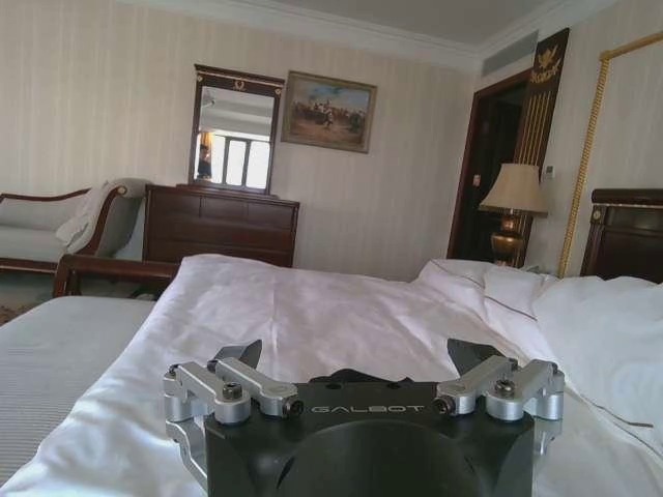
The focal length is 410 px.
Operator: Find the depth of the point at (632,455). In meters, please.
Robot: 0.63m
Operator: What's the straight distance from the point at (181,79) over to the point at (19,181) in meters?
Robot: 1.56m
Operator: Give the depth of the point at (122,256) relative to the camera. In meters, please.
Robot: 3.42m
Operator: Can you tell me which is farther away, the point at (459,246) or the point at (181,79)?
Robot: the point at (459,246)
Operator: Who's farther from the camera here, the point at (635,177) or the point at (159,438)?
Robot: the point at (635,177)
Operator: What's the camera's distance to the point at (19,181) in meters?
Robot: 3.27m
Operator: Distance from the point at (122,256) to the point at (632,455) in meters?
Robot: 3.59m
